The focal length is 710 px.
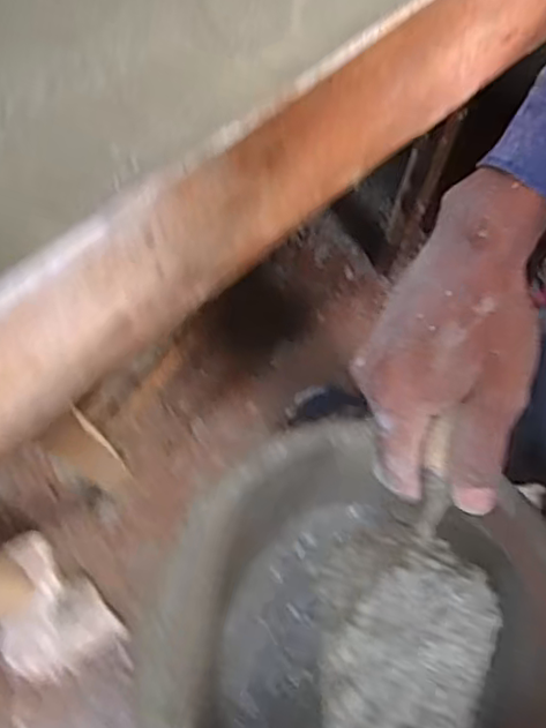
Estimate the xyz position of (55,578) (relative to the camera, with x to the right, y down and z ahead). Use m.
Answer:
(-0.360, 0.339, 1.271)

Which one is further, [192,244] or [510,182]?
[192,244]

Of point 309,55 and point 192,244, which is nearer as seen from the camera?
point 192,244

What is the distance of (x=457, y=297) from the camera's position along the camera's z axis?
34.1 centimetres

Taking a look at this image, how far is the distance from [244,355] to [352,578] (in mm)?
1009

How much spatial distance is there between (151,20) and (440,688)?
0.573 metres

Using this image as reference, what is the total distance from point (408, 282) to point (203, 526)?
199 mm

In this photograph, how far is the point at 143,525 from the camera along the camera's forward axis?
136.8 cm

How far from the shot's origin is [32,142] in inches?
23.61

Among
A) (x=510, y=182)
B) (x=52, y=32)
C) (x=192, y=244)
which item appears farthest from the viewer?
(x=52, y=32)

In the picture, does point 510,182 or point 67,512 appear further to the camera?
point 67,512

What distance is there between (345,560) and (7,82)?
0.498 meters

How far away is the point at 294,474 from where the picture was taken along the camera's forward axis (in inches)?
19.51

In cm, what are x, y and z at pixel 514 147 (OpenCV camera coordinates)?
(12.0, -10.8, 33.6)

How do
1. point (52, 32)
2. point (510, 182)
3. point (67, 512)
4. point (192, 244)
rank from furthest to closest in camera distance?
point (67, 512)
point (52, 32)
point (192, 244)
point (510, 182)

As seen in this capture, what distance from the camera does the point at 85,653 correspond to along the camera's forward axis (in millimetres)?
1240

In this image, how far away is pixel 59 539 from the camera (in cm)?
130.9

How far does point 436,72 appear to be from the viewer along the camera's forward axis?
637 mm

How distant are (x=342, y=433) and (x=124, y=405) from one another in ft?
2.901

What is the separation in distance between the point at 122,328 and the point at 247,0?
0.354 m

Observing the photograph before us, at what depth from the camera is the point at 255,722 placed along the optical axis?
50.0 centimetres

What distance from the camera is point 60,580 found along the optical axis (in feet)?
4.177

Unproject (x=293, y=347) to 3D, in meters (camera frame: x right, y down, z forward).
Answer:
(0.041, -0.042, 1.419)
